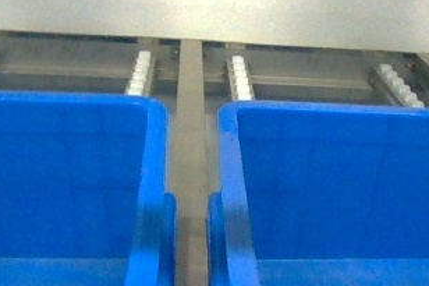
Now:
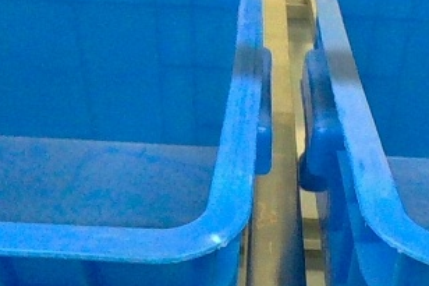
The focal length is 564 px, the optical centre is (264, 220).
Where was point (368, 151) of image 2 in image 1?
out of view
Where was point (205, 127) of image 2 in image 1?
[120, 240]
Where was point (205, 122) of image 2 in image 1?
[120, 235]
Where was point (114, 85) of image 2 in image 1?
[26, 207]
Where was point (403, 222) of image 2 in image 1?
out of view
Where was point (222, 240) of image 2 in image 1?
out of view
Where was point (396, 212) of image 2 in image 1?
out of view
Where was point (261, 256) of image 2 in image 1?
out of view
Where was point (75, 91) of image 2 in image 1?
out of view
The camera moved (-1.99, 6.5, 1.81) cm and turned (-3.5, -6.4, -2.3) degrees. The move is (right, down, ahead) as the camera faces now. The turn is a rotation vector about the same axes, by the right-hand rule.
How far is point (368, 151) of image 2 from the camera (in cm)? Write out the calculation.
In image 1: out of view, so can't triangulate
Estimated depth ≈ 22.4 cm
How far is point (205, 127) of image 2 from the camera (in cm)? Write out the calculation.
In image 1: (120, 240)
Lens distortion: small
Without the rotation = (120, 240) rotated by (3.5, 6.4, 2.3) degrees = (186, 201)
Disparity in y = 201 - 127 = 74 px
Pixels from centre = 201 - 220 = -19 px
Depth = (focal length * move down - pixels from centre * move ahead) / disparity = (564 * 6.5 - (-19) * 1.81) / 74 = (3666 - (-34.39)) / 74 = 3700.39 / 74 = 50.0 cm
